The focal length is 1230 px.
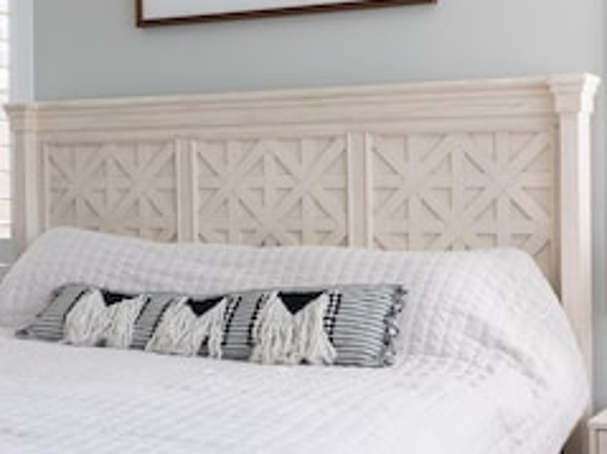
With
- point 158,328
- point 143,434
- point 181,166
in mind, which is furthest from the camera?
point 181,166

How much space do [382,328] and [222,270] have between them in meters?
0.66

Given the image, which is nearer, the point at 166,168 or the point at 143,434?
the point at 143,434

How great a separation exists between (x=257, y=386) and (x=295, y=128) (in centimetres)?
126

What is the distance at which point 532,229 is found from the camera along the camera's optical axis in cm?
361

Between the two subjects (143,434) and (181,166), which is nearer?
(143,434)

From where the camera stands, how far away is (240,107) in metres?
4.02

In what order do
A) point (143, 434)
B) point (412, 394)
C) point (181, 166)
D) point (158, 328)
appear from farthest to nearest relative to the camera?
point (181, 166), point (158, 328), point (412, 394), point (143, 434)

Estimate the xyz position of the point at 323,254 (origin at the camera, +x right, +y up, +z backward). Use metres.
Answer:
(0.06, -0.08, -3.60)

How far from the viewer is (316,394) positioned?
277cm

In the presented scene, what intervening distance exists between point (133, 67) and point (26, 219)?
69 cm

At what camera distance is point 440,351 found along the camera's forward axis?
3.21 metres

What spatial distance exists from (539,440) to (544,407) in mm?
108

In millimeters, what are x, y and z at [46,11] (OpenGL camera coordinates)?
(-957, 807, -4508)

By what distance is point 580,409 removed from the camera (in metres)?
3.41

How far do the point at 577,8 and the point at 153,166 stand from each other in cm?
149

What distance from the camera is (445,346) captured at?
3212mm

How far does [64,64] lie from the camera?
177 inches

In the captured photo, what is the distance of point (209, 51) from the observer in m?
4.22

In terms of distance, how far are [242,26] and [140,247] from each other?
2.75 ft

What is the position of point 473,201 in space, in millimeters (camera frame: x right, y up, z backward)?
(495, 76, -3691)

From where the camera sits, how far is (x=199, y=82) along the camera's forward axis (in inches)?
167

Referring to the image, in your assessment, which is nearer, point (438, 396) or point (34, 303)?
point (438, 396)
